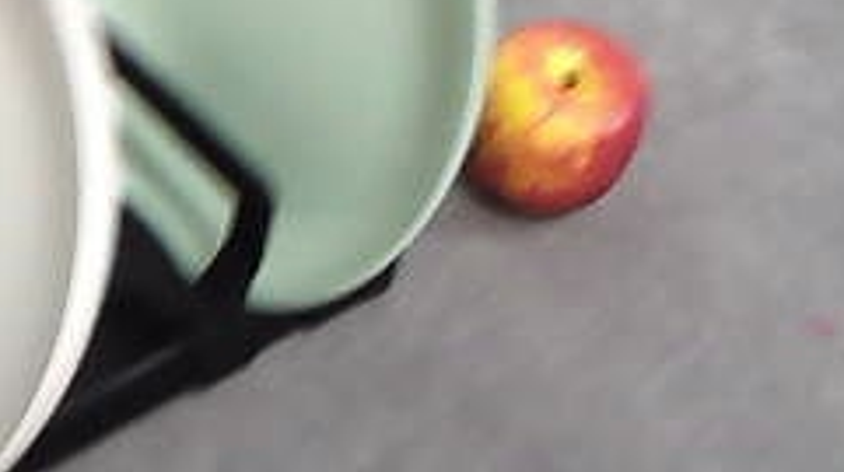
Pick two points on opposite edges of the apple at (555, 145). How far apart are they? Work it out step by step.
Physical size ≈ 7.7 cm
Edge pixels: (540, 211), (584, 24)
Size in pixels = sqrt((584 - 540)^2 + (211 - 24)^2) = 192 px
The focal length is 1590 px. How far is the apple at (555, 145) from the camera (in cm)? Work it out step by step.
Depth = focal length * physical size / size in pixels = 1590 * 7.7 / 192 = 63.8 cm
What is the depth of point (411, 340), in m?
0.589
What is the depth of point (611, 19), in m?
0.757
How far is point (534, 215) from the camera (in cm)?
64.9
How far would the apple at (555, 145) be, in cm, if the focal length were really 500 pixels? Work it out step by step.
Depth = focal length * physical size / size in pixels = 500 * 7.7 / 192 = 20.1 cm
